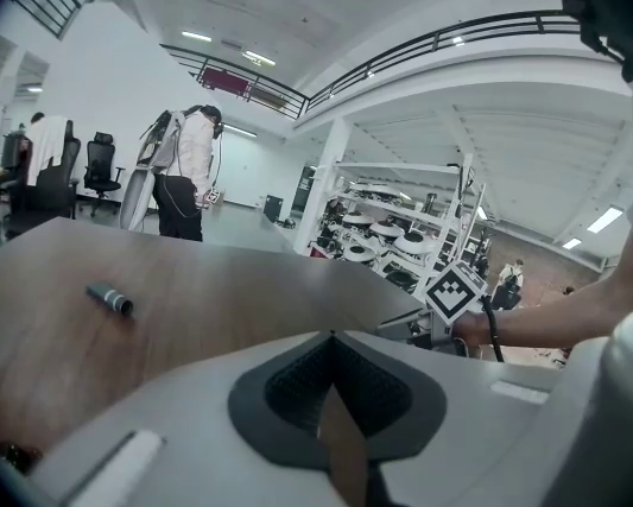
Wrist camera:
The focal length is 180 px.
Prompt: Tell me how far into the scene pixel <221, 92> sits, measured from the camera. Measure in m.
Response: 3.017

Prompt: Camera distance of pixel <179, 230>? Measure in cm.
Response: 106.5

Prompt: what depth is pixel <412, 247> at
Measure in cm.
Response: 134.1

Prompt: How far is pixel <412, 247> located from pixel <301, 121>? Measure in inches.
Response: 154.4

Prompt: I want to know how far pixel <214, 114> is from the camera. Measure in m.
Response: 1.026

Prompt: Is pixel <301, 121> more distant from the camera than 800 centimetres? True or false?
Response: False.

